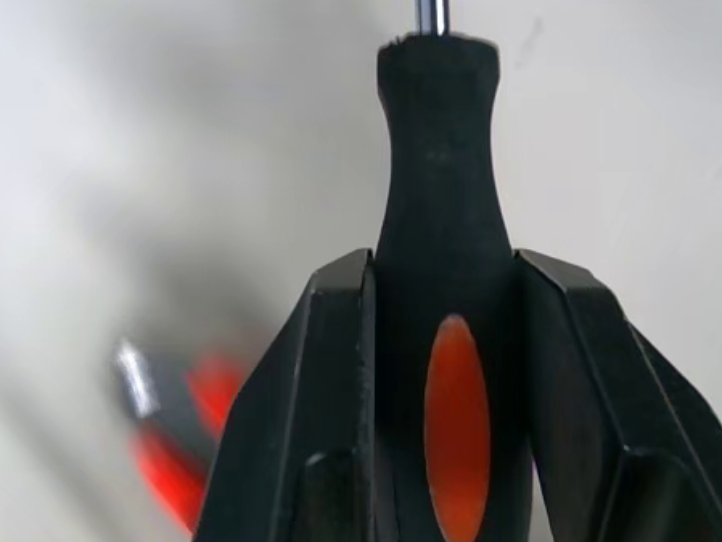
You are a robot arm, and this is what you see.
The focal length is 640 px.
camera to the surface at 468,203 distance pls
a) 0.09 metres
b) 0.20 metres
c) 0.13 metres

a) 0.09 metres

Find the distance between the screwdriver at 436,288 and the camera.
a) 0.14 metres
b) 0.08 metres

b) 0.08 metres

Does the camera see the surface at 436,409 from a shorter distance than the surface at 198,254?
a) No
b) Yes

b) Yes

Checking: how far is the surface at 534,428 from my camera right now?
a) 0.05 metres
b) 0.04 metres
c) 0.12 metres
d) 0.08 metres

d) 0.08 metres

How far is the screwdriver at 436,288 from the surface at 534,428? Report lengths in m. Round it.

0.02 metres

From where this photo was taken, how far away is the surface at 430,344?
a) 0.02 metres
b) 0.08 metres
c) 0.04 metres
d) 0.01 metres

b) 0.08 metres

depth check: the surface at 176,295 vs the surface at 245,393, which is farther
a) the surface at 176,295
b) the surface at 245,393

a) the surface at 176,295

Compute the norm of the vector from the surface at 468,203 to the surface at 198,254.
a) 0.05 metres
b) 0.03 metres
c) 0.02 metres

a) 0.05 metres

